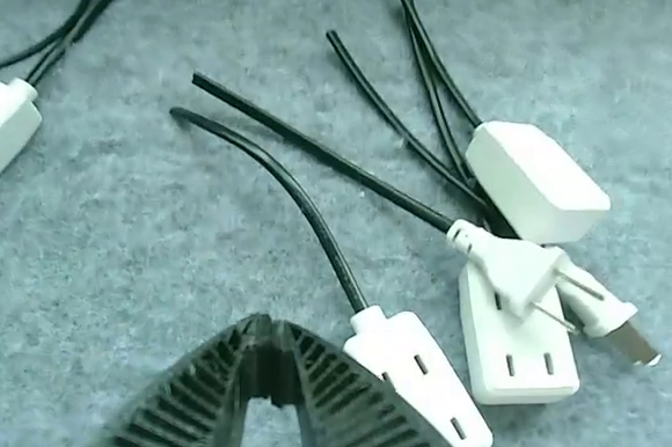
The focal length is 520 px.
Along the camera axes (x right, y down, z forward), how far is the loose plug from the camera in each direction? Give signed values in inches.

[2.6, 0.4, 6.7]

